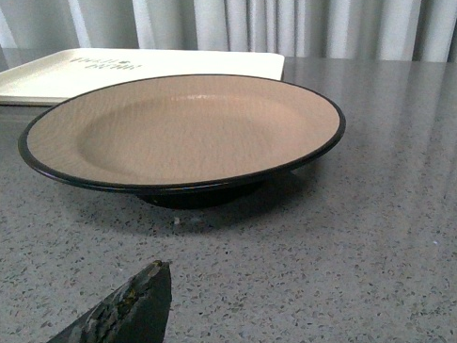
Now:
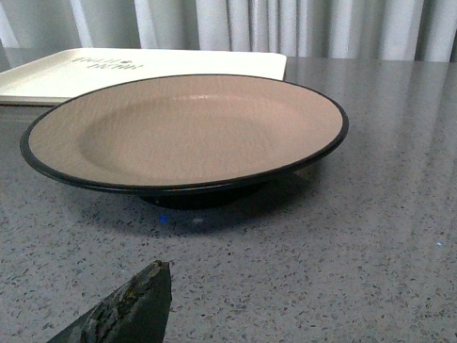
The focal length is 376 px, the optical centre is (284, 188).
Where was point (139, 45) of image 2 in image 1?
[137, 46]
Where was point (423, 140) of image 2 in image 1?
[420, 140]
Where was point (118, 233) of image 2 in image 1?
[116, 232]
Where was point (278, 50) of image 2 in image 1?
[276, 50]
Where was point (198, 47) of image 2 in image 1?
[196, 47]
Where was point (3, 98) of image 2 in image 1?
[1, 98]
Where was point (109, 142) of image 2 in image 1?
[107, 142]
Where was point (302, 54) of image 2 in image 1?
[300, 54]
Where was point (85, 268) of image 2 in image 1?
[83, 266]
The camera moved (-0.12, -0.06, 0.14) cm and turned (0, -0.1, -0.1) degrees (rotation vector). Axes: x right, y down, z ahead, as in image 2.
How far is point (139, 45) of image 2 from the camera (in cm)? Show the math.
Match in image 1: (137, 46)
Lens distortion: small
With the camera's turn undone = (137, 46) rotated by (0, 0.1, 0.1) degrees = (138, 46)
Parallax in x = 138 - 139 = -1 px, too small to triangulate
Depth ≈ 73.6 cm
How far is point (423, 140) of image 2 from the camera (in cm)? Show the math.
Match in image 1: (420, 140)
Lens distortion: small
With the camera's turn undone = (420, 140) rotated by (0, 0.1, 0.1) degrees = (421, 140)
Parallax in x = 421 - 423 = -2 px, too small to triangulate
Depth ≈ 36.8 cm
